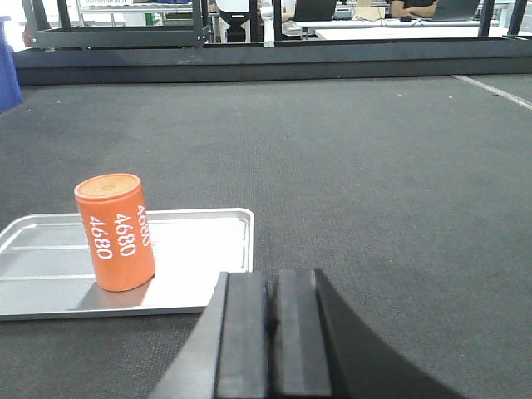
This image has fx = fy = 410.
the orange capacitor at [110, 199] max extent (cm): 9
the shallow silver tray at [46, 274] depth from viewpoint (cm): 34
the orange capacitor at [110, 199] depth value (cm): 29
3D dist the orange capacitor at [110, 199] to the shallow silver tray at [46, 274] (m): 0.11
